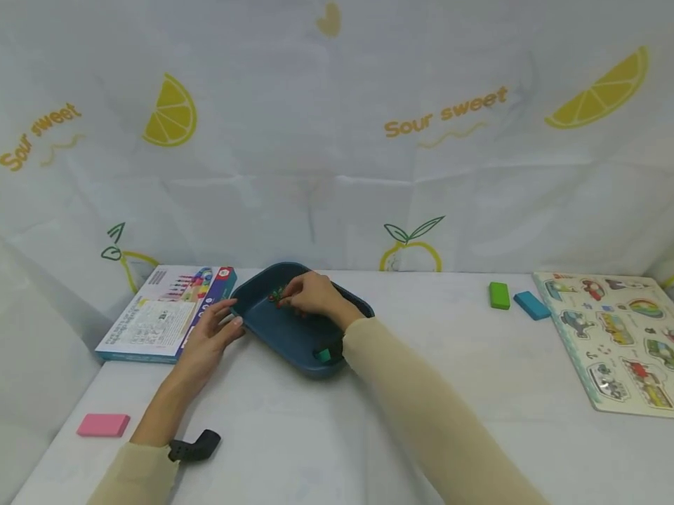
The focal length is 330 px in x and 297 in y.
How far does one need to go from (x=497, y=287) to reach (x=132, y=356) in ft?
2.181

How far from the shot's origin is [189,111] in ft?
1.562

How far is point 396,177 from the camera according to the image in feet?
1.717

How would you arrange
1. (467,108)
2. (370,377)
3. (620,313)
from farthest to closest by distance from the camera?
(620,313)
(467,108)
(370,377)

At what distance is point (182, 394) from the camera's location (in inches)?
17.54

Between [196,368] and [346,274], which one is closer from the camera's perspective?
[196,368]

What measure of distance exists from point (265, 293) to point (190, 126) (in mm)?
349

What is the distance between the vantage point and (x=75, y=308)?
52.6 cm

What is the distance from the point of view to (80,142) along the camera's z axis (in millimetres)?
518

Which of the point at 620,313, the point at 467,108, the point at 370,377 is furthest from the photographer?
the point at 620,313

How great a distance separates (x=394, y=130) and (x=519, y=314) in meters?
0.422

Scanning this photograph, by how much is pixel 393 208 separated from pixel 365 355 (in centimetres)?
29.0

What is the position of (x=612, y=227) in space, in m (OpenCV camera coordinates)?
(0.509, -0.052, 0.614)

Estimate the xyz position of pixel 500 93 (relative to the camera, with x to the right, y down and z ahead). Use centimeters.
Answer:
(21.8, -23.5, 44.0)

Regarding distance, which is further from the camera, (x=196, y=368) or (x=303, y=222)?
(x=303, y=222)

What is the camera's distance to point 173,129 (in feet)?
1.617

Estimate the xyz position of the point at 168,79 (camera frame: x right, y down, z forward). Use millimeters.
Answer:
(-228, -260, 442)

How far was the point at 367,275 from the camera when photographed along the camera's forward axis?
0.716m

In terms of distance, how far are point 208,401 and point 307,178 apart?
424 mm

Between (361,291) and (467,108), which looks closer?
(467,108)

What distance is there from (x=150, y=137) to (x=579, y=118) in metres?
0.645

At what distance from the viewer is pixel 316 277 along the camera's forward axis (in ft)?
1.856

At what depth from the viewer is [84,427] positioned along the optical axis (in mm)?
459
